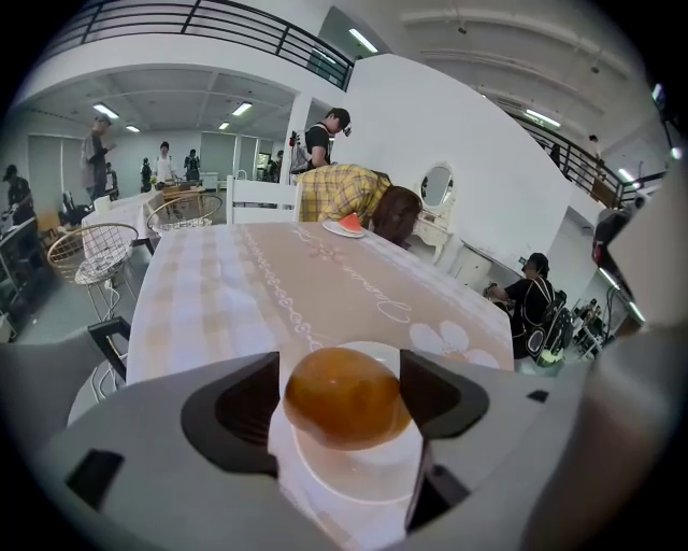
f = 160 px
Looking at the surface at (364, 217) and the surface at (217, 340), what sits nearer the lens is the surface at (217, 340).
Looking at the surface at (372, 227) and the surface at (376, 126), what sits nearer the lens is the surface at (372, 227).
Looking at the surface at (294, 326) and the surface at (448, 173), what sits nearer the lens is the surface at (294, 326).
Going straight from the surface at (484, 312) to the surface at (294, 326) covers 45.0 centimeters.
